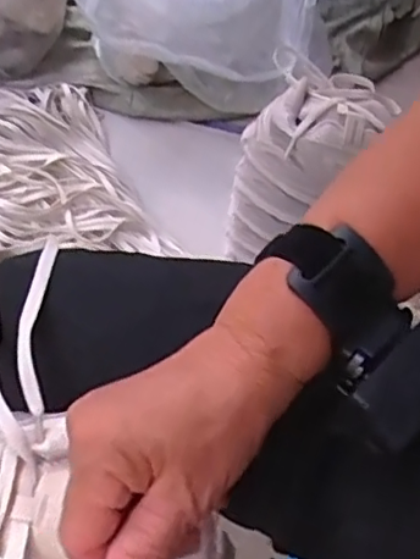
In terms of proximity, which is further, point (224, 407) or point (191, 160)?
point (191, 160)

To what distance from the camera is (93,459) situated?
0.839 feet

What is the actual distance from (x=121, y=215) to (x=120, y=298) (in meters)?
0.504

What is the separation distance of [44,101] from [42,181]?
145mm

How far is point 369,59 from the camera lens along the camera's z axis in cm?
110.3

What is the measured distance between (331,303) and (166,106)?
2.607ft

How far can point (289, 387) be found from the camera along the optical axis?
27.9 centimetres

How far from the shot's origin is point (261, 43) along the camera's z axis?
996 millimetres

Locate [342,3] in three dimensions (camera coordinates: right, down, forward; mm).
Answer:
(232, -482, 1161)

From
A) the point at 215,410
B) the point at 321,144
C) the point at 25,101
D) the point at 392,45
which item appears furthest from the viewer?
the point at 392,45

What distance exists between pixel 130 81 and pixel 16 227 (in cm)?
32.1

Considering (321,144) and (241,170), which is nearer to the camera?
(321,144)

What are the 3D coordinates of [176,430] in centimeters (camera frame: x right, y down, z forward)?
(-1.2, 5.5, 25.9)

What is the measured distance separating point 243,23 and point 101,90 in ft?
0.766

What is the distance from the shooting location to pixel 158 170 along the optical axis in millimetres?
950

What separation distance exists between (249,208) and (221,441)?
46.0 cm

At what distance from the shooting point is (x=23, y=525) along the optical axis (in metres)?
0.332

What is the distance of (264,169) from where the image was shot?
65.3 centimetres

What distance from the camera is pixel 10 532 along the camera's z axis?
32.8 centimetres

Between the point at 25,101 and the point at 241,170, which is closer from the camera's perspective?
the point at 241,170

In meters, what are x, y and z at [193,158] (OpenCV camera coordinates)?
(-0.023, -0.171, 0.958)

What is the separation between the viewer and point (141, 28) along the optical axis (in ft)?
2.980

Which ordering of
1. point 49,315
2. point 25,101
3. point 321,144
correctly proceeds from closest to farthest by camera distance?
point 49,315 < point 321,144 < point 25,101
